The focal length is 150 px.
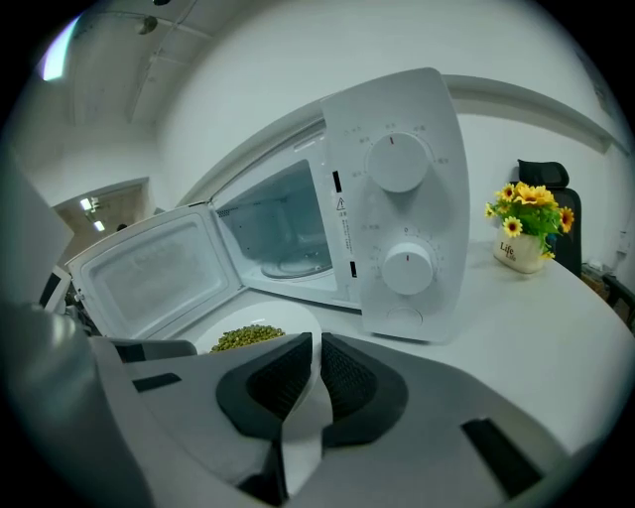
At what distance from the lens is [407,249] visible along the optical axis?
3.81 inches

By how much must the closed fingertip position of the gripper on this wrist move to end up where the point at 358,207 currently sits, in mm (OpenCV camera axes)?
(41, -93, 10)

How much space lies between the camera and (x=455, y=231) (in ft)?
0.275

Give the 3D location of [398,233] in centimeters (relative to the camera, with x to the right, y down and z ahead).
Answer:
(6.2, -1.8, 10.6)

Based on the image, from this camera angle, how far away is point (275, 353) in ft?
0.244

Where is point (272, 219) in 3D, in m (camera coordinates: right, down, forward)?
(-0.150, -0.126, 0.482)

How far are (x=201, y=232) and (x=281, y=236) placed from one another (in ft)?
0.861

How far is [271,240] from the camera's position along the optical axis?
480 millimetres

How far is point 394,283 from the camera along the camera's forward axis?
109 millimetres

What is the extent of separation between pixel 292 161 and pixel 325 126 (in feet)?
0.187

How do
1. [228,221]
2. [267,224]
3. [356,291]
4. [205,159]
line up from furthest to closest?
[205,159], [267,224], [228,221], [356,291]

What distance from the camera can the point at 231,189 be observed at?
0.241 meters

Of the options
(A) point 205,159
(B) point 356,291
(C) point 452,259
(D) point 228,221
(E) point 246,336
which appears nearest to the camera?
(C) point 452,259

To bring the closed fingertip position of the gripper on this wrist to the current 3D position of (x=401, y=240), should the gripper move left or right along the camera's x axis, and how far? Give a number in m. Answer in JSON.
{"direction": "right", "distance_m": 0.072}

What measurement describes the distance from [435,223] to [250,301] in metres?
0.372

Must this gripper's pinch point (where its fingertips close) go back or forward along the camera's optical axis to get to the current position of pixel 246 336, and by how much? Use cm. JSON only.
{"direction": "forward", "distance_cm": 3.0}

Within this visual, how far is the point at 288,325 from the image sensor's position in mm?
143

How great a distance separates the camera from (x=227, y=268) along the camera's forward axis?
1.139 ft

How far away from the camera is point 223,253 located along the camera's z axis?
338mm

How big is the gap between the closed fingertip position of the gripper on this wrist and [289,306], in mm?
50

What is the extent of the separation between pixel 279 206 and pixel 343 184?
1.391 ft

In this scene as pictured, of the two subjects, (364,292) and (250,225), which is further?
(250,225)

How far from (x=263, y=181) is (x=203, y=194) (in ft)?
6.061

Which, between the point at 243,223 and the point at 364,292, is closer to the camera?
the point at 364,292

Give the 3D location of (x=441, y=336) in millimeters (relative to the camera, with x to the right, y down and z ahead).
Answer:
(128, 83, 119)

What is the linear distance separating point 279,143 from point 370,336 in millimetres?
274

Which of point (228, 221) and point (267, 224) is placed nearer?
point (228, 221)
